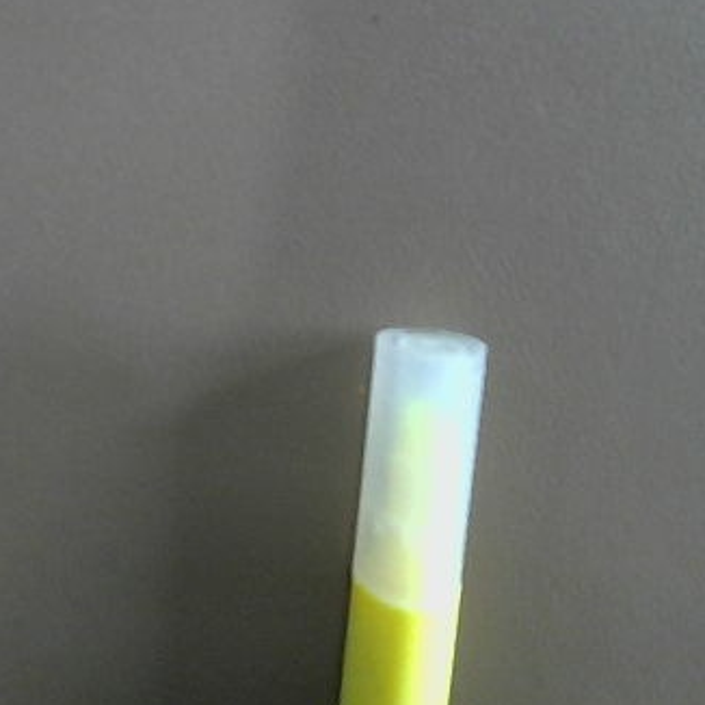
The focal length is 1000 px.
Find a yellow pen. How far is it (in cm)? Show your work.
Location: (429, 370)
Edge pixels: (358, 528), (463, 539)
Apparent span = sqrt((463 - 358)^2 + (539 - 528)^2) = 106 px
Real span: about 1.5 cm
Depth = focal length * real span / apparent span = 1000 * 1.5 / 106 = 14.2 cm
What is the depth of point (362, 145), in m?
0.142
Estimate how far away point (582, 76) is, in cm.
14.2
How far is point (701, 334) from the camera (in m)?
0.147
